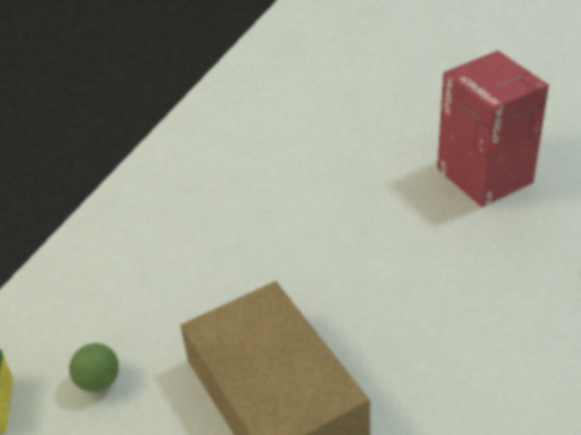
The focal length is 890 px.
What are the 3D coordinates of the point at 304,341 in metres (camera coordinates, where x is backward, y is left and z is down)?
(-0.710, -0.011, 0.099)

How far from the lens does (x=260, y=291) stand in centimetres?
75.2

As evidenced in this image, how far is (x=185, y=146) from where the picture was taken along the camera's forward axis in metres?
0.984

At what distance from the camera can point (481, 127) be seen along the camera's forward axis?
82.6 cm

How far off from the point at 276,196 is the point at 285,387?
27.9 centimetres

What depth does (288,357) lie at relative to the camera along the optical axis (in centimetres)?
70.0

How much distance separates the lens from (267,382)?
683mm

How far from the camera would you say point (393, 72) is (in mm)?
1067

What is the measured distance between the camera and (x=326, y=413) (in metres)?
0.659

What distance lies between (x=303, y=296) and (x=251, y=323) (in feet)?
0.310

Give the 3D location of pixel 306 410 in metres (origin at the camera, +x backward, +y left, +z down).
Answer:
(-0.662, -0.012, 0.143)

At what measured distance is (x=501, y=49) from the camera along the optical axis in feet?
3.582

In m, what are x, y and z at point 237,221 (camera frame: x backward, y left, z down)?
(-0.890, 0.053, 0.004)

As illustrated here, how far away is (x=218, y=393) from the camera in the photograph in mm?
699

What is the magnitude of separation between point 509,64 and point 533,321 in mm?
251
